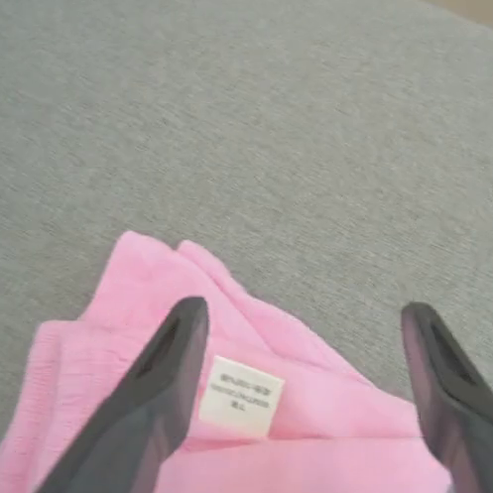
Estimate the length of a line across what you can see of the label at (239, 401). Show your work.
Real size ≈ 2.3 cm
Edge pixels: (231, 429), (250, 367)
Size in pixels = sqrt((250 - 231)^2 + (429 - 367)^2) = 65 px
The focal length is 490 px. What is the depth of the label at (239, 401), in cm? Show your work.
Depth = focal length * real size / size in pixels = 490 * 2.3 / 65 = 17.3 cm
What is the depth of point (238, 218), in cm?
23.7
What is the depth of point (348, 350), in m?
0.214
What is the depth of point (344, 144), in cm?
25.7
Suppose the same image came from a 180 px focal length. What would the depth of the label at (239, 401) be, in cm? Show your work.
Depth = focal length * real size / size in pixels = 180 * 2.3 / 65 = 6.4 cm
